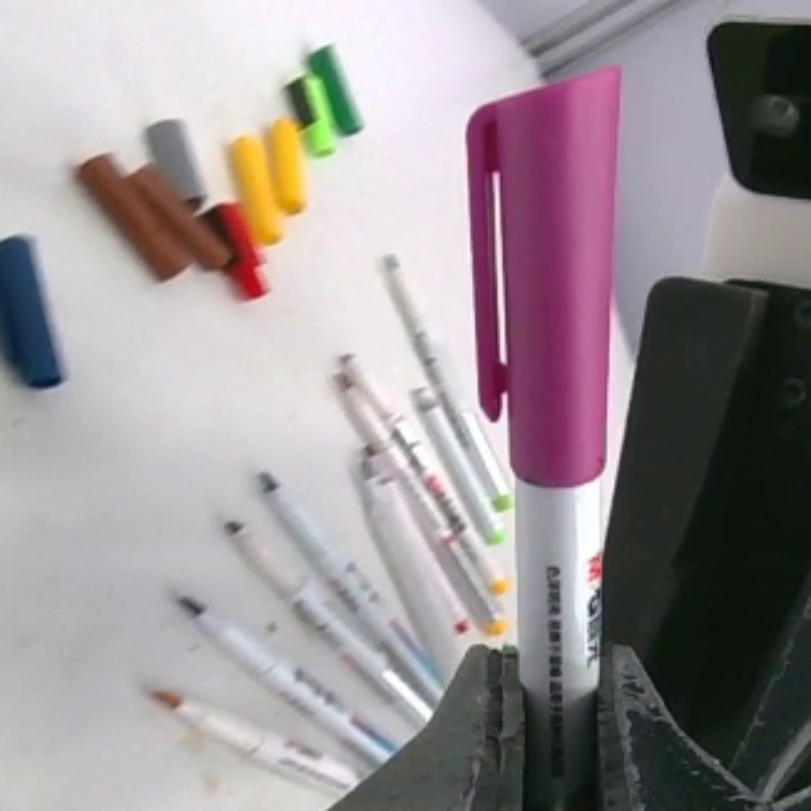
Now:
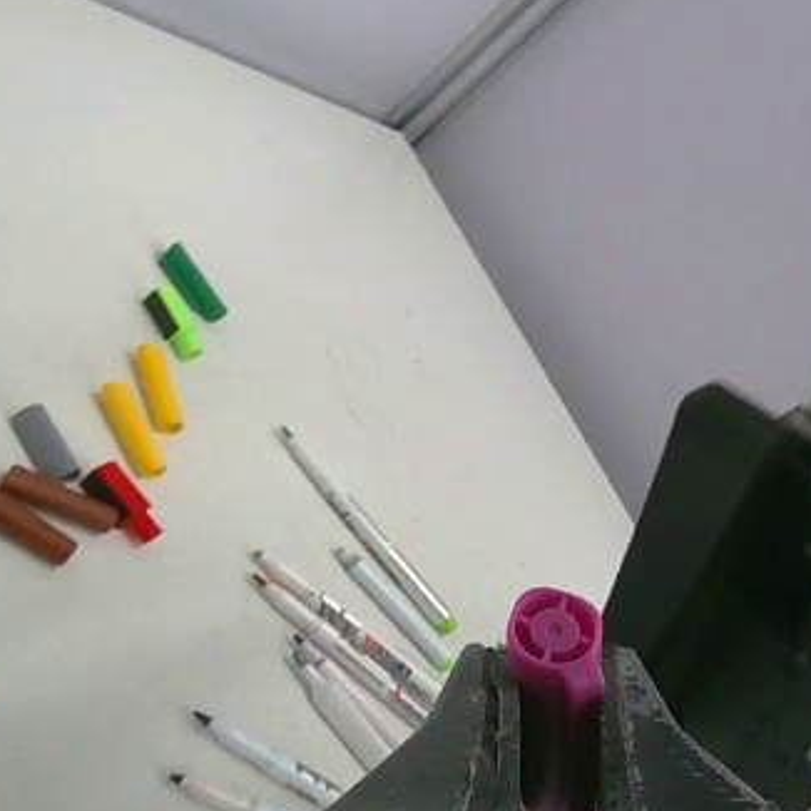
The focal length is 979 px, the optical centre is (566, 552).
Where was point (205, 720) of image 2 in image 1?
[271, 485]
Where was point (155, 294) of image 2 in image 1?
[300, 82]
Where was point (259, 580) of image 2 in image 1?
[344, 381]
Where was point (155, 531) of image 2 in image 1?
[258, 291]
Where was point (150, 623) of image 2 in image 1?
[237, 373]
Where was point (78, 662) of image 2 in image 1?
[163, 378]
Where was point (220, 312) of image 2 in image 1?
[355, 126]
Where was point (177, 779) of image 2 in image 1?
[235, 528]
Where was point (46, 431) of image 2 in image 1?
[178, 149]
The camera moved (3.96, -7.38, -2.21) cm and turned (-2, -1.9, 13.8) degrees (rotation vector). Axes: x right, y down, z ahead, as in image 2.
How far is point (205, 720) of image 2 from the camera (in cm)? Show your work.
In image 1: (271, 485)
Lens distortion: small
Without the rotation = (271, 485) rotated by (2, 1.9, -13.8) degrees = (294, 520)
Disparity in y = 520 − 720 = -200 px
Pixels from centre = 520 − 552 = -32 px
Depth = (focal length × move down − pixels from centre × move ahead) / disparity = (979 × (-7.38) − (-32) × (-2.21)) / (-200) = (-7225.02 − 70.72) / (-200) = -7295.74 / (-200) = 36.5 cm
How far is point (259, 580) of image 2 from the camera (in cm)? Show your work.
In image 1: (344, 381)
Lens distortion: small
Without the rotation = (344, 381) rotated by (2, 1.9, -13.8) degrees = (338, 401)
Disparity in y = 401 − 580 = -179 px
Pixels from centre = 401 − 552 = -151 px
Depth = (focal length × move down − pixels from centre × move ahead) / disparity = (979 × (-7.38) − (-151) × (-2.21)) / (-179) = (-7225.02 − 333.71) / (-179) = -7558.73 / (-179) = 42.2 cm
